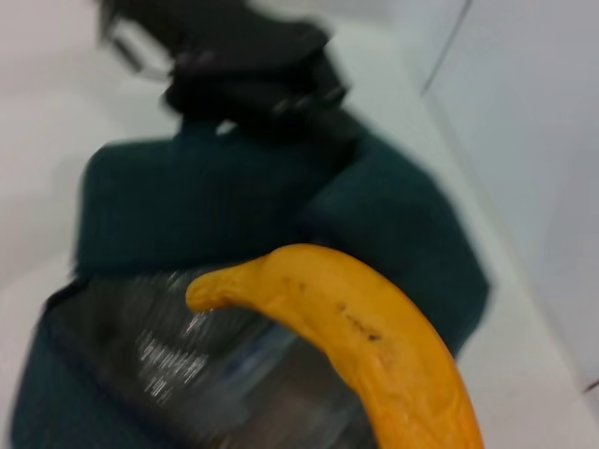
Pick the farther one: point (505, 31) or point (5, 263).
point (505, 31)
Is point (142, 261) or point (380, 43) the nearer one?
point (142, 261)
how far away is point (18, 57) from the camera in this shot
0.541 meters
